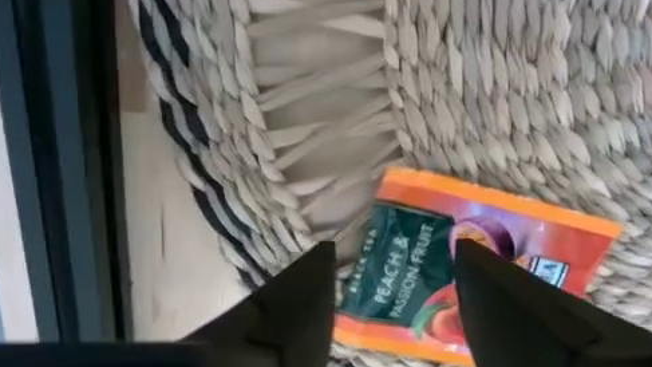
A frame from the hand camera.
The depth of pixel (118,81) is 12.5cm.
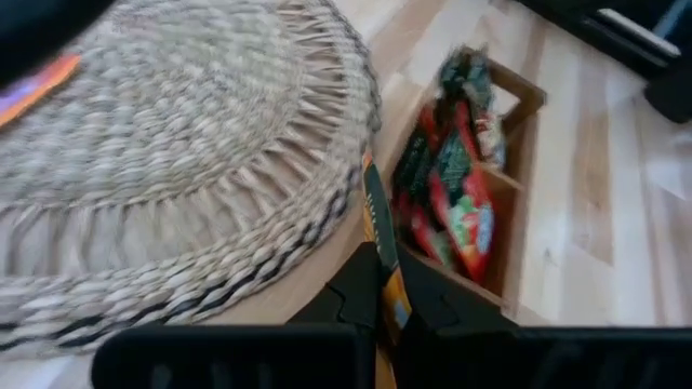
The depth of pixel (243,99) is 23.0cm.
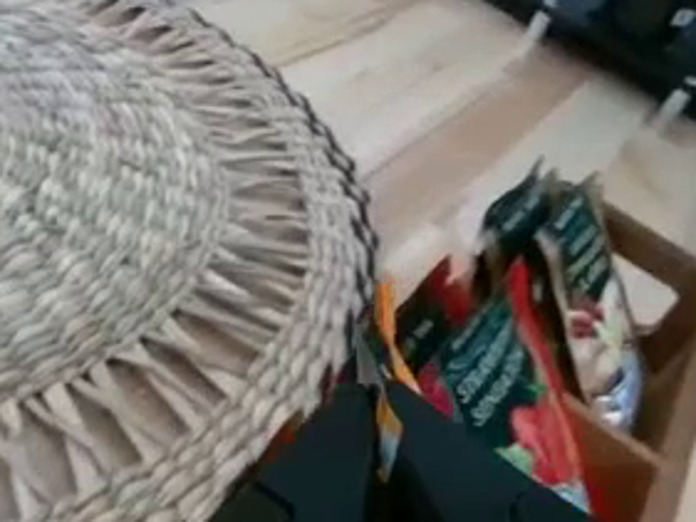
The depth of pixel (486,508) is 7.0cm.
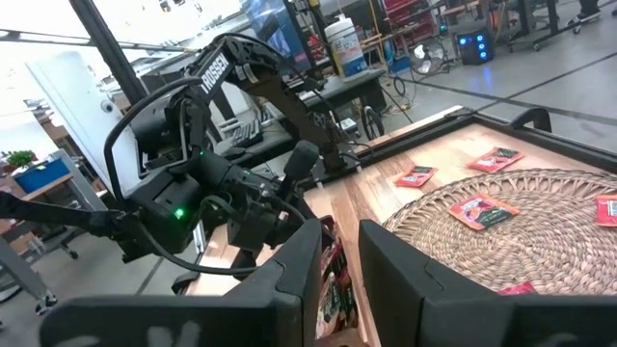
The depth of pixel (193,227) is 32.1cm.
